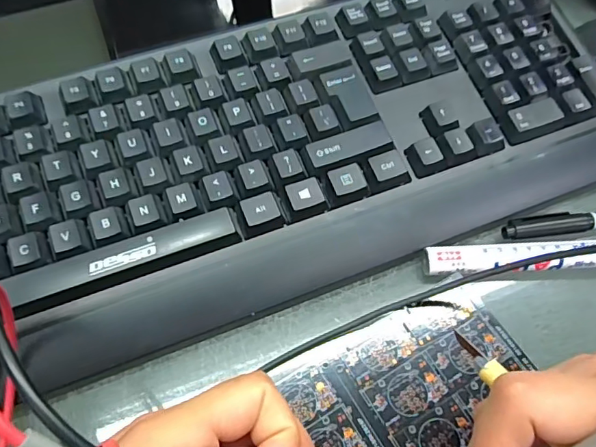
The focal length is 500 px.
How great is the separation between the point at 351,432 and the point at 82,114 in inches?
8.33

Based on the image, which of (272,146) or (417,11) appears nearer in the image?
(272,146)

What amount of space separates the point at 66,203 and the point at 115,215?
2.5 centimetres

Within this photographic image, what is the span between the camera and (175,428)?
0.533ft

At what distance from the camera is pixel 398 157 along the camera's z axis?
27.0cm

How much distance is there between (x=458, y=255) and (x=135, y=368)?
0.175 meters

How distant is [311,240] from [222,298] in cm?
5.4

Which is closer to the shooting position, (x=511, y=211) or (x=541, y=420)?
(x=541, y=420)

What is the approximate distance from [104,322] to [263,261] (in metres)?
0.082

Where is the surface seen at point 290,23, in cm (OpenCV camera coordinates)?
(-0.4, -11.8, 29.9)

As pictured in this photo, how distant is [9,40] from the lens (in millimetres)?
368

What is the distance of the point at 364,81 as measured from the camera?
28.9 centimetres

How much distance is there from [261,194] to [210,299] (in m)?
0.060

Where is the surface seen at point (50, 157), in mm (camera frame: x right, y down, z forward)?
(-126, -33, 259)

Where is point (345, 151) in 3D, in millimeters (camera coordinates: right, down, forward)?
(26, -38, 269)

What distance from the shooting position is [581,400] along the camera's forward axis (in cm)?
15.5

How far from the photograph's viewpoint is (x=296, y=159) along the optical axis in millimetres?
266

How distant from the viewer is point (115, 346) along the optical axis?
241 millimetres

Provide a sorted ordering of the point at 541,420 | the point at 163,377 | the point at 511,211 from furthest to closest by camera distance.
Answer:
the point at 511,211
the point at 163,377
the point at 541,420

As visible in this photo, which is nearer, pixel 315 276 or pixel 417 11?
pixel 315 276

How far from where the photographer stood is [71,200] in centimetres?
25.1

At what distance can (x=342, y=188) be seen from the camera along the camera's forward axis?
0.262m

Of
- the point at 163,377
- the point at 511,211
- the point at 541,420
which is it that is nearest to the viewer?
the point at 541,420
